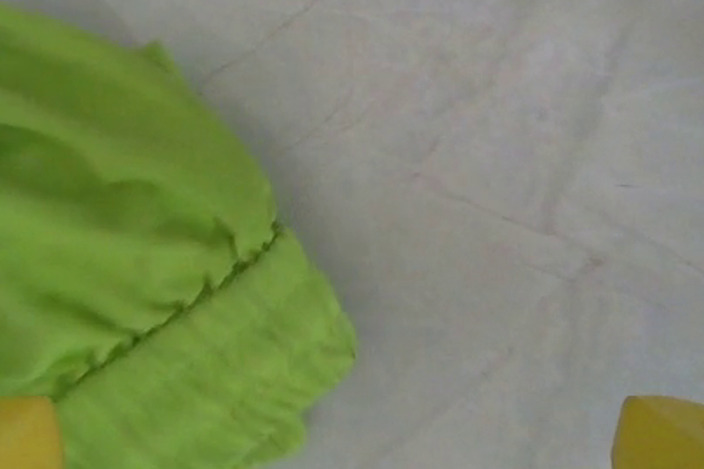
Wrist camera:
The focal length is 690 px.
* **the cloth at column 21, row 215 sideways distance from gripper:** 6.9cm left
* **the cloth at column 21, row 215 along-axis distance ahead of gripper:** 6.4cm
